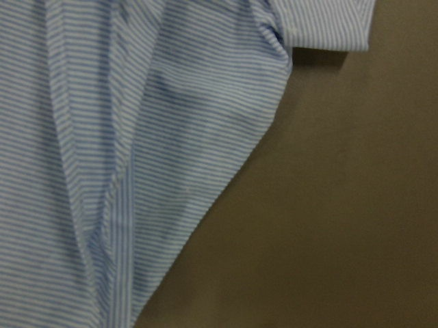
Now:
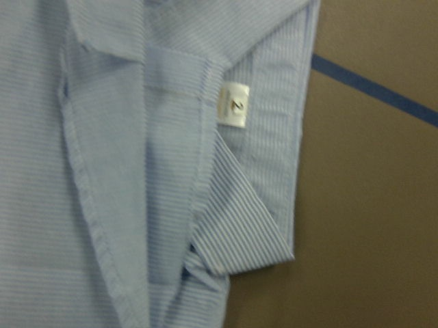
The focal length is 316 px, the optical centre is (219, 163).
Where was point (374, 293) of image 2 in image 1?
out of view
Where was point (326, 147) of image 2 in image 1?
out of view
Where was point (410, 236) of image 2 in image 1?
out of view
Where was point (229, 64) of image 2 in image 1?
out of view
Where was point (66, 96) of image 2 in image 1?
out of view
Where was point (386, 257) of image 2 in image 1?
out of view
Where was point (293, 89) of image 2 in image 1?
out of view
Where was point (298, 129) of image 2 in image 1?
out of view
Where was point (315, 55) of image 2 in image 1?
out of view
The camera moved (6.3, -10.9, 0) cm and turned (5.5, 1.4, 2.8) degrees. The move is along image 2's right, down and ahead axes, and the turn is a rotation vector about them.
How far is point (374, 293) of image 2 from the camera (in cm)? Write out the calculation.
In image 1: out of view, so can't triangulate
Depth ≈ 20.0 cm
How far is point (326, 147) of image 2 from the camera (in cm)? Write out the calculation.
In image 1: out of view, so can't triangulate
Depth ≈ 19.8 cm
